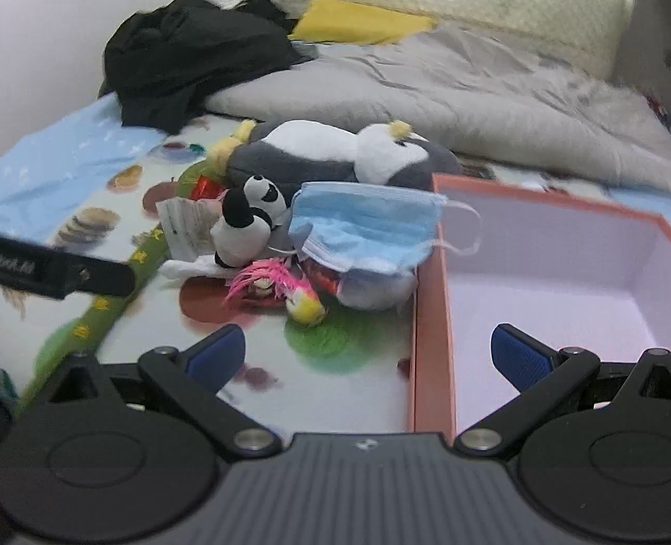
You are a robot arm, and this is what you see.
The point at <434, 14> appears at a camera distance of 61 inches.
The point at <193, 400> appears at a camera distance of 3 inches.
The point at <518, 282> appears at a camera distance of 17 inches.
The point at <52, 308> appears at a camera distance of 14 inches.
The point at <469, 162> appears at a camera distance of 26 inches.
